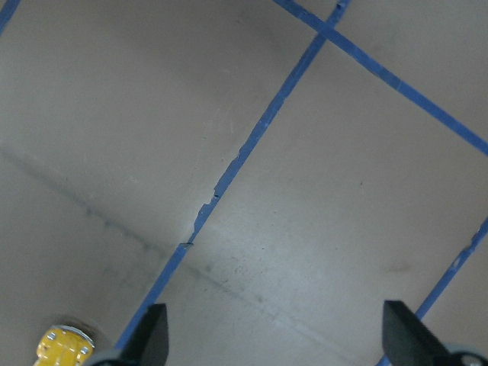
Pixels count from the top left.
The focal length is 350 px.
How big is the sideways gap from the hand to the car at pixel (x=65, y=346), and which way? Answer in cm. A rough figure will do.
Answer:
It comes to 18 cm to the left.
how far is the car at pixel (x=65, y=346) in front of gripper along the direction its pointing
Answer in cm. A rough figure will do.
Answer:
Something like 16 cm.
